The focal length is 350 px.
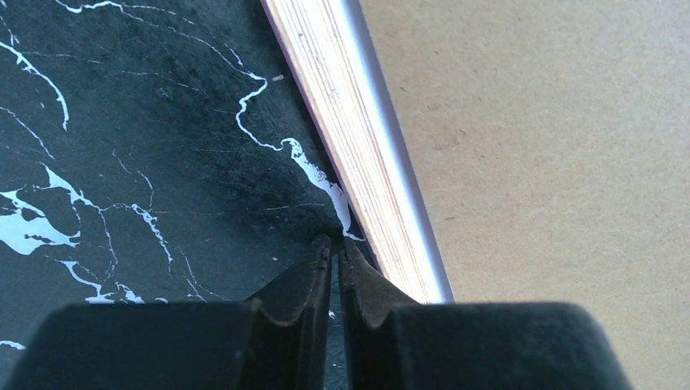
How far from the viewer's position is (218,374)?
31 millimetres

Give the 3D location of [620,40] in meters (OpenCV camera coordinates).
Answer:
(0.107, -0.060, 0.131)

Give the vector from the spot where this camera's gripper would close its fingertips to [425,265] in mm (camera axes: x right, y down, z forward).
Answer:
(41, 12, 7)

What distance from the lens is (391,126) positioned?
12.6 centimetres

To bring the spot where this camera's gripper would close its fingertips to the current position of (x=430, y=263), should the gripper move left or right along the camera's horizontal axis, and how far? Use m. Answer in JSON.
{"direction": "right", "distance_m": 0.044}

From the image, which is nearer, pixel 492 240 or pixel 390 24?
pixel 390 24

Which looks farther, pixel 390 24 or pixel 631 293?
pixel 631 293

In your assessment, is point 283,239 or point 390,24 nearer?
point 390,24

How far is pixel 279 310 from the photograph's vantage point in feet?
0.234

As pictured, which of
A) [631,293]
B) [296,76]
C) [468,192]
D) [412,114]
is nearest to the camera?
[296,76]

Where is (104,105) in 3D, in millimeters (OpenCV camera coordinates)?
(-71, -28, 105)

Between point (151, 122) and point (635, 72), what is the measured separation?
0.182 meters

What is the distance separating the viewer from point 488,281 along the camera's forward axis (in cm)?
17.6

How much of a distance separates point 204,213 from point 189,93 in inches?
1.72

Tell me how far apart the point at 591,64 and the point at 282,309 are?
0.476ft

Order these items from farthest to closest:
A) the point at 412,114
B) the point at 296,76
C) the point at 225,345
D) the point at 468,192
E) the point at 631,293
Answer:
the point at 631,293 > the point at 468,192 > the point at 412,114 > the point at 296,76 > the point at 225,345

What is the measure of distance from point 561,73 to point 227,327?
150 mm

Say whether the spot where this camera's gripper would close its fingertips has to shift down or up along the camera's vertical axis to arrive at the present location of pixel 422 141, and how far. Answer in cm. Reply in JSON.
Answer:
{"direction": "up", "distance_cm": 3.9}

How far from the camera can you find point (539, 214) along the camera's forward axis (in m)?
0.162

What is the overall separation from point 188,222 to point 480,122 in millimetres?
117

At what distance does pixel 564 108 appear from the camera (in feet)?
0.458

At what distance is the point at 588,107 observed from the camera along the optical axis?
0.142m

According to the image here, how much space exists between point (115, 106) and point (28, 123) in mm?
24

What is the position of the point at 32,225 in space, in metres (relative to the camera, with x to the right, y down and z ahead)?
(-0.102, 0.009, 0.116)

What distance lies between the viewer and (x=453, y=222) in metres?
0.154

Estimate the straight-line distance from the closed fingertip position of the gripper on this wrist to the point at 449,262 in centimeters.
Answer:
5.8

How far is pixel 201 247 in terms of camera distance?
5.35 inches
